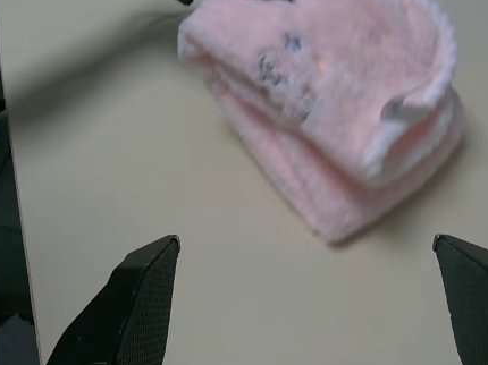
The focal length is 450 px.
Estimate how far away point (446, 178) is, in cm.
29.3
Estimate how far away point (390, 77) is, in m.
0.238
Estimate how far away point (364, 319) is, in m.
0.266
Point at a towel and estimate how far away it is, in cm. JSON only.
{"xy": [329, 78], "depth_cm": 23.9}
